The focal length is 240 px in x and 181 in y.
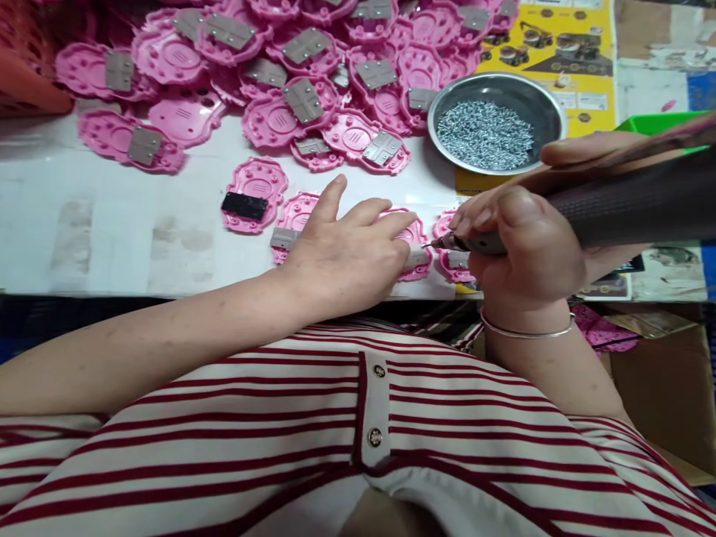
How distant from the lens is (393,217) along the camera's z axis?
17.9 cm

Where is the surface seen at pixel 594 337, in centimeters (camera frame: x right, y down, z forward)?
(46.4, 17.8, 45.1)

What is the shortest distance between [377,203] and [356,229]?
0.034m

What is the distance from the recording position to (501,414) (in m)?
0.152

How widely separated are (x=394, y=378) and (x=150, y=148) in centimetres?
33.4

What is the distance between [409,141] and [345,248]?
192mm

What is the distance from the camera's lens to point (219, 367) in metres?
0.146

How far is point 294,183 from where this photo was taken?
0.798 ft

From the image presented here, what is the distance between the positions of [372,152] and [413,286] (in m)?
0.175

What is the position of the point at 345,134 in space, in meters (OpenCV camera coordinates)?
(-0.012, -0.173, 0.236)

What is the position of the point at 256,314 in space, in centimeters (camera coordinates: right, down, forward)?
(-6.2, 3.7, 15.1)

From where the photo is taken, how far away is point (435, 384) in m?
0.172

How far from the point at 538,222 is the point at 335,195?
13.1 centimetres

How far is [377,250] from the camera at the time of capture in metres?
0.158

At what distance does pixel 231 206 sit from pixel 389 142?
171mm

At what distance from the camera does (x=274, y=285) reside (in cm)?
15.7

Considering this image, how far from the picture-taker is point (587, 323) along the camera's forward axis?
454 mm

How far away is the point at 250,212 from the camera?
23.3cm
